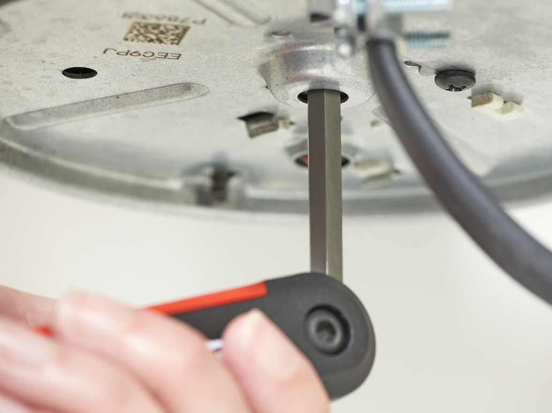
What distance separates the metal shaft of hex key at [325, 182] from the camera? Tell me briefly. Roughly 22.2 centimetres.
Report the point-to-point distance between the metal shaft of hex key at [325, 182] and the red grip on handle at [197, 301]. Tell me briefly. It comes to 5.2 centimetres.
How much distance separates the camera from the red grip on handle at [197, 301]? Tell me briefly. Approximately 18.1 centimetres.
